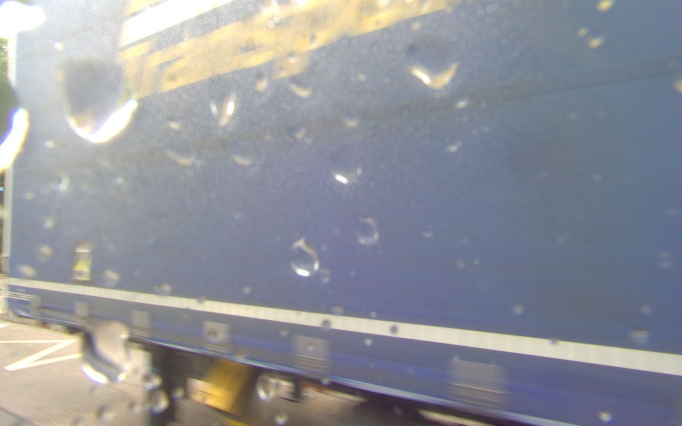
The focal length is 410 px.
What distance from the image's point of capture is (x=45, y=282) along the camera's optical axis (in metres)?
2.63

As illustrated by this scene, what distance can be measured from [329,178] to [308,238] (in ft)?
1.01

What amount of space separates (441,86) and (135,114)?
1.72m

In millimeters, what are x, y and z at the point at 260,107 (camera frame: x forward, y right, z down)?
(1605, -308, -388)

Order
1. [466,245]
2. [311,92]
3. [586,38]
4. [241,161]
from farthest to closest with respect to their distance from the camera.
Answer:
1. [241,161]
2. [311,92]
3. [466,245]
4. [586,38]

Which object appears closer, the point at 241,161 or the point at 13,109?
the point at 241,161

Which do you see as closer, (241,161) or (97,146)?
(241,161)

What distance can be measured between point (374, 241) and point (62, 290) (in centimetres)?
211

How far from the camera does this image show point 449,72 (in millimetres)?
1183

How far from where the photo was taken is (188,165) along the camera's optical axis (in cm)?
200

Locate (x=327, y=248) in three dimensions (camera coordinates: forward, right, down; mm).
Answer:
(1433, -46, 121)

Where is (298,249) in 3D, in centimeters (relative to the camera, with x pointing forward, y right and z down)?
(165, -17, 14)

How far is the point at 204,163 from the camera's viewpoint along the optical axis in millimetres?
1941

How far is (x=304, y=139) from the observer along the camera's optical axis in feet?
4.99

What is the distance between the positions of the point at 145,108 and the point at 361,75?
53.7 inches

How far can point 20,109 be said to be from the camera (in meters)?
2.98

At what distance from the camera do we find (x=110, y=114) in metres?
2.36

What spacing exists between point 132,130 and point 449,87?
5.83ft

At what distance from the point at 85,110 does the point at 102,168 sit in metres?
0.36

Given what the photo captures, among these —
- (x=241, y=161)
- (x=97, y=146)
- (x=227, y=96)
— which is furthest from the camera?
(x=97, y=146)

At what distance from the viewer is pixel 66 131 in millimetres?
2566

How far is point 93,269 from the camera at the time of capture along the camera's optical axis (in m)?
2.33

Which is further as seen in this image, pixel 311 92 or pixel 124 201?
pixel 124 201
